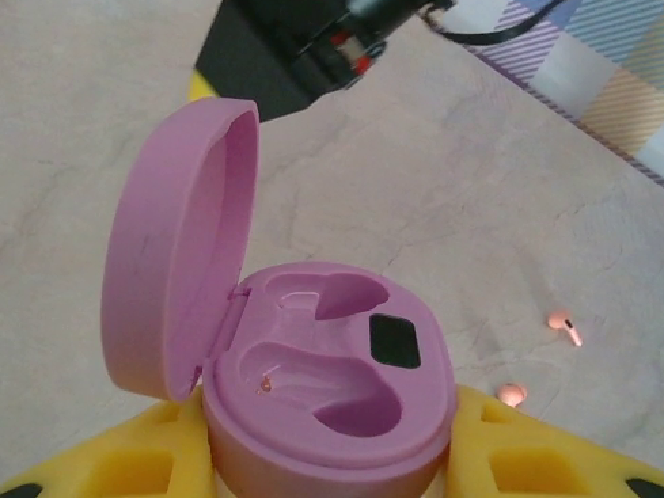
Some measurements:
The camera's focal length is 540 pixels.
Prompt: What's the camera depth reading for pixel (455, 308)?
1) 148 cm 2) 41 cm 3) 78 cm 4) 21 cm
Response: 2

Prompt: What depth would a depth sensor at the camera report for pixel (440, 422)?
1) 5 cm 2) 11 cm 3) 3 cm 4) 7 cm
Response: 4

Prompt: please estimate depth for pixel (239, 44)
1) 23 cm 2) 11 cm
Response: 1

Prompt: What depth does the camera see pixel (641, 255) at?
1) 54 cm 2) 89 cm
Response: 1

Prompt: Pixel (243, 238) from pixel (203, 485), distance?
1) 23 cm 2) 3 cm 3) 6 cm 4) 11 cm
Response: 3

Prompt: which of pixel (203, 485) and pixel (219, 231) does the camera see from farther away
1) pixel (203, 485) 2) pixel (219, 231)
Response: 2

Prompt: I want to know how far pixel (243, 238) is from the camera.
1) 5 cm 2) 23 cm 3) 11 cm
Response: 3

